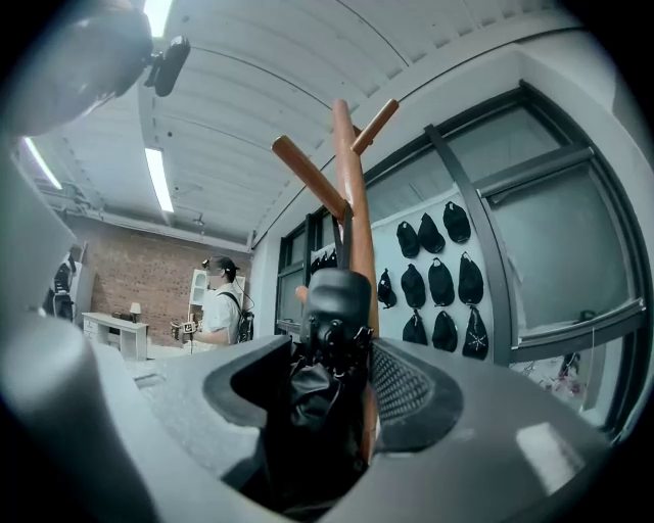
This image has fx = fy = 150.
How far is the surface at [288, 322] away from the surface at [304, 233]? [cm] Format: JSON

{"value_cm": 138}

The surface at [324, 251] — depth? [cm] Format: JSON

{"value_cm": 175}

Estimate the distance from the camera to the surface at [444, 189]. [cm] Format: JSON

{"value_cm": 88}

